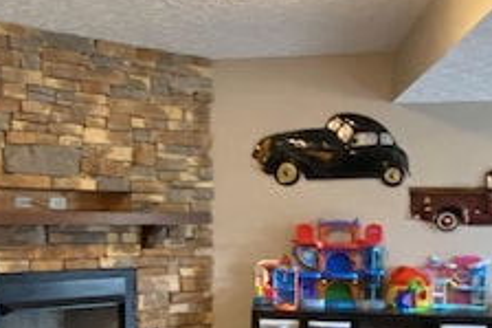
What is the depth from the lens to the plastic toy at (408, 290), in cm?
393.4
